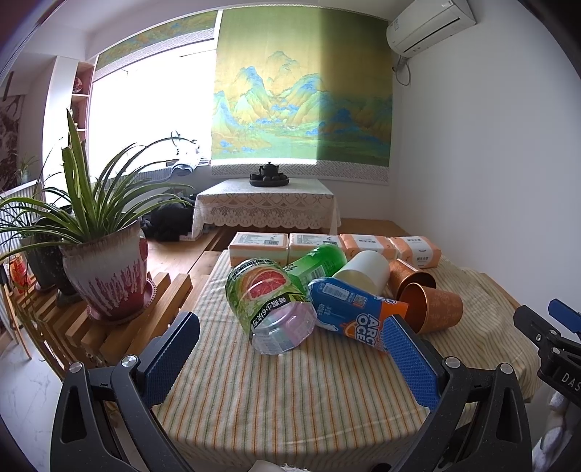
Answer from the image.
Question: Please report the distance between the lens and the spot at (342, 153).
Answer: Around 166.8 centimetres.

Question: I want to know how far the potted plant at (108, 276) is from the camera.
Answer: Around 23.1 centimetres.

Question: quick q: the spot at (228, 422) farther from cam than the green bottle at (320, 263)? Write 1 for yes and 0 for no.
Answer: 0

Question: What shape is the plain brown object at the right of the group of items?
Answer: Roughly cylindrical, like a cup.

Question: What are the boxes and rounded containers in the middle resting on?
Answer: A table with a striped cloth.

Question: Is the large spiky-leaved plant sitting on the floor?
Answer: No, it's on a wooden bench.

